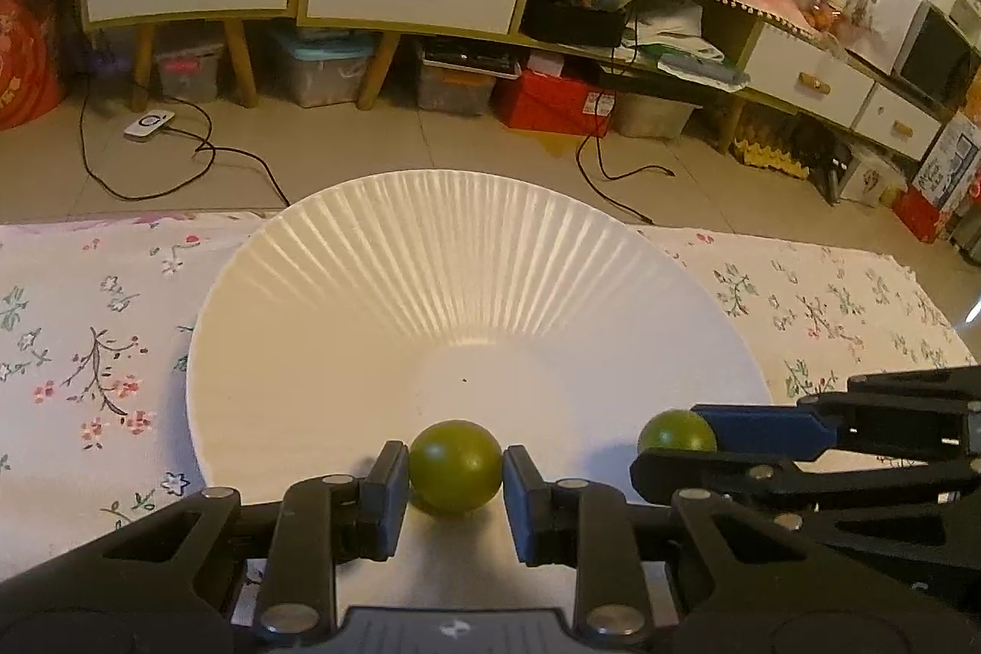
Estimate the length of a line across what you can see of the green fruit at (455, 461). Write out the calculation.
True size ≈ 2.7 cm
Endpoints: (455, 420), (455, 512)
Size in pixels = 512 − 420 = 92 px
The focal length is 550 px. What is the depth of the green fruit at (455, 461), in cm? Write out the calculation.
Depth = focal length × true size ÷ size in pixels = 550 × 2.7 ÷ 92 = 16.1 cm
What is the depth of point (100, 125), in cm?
83.8
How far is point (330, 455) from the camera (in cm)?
16.9
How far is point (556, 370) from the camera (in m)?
0.232
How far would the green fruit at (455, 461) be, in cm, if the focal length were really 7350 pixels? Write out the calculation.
Depth = focal length × true size ÷ size in pixels = 7350 × 2.7 ÷ 92 = 215.7 cm
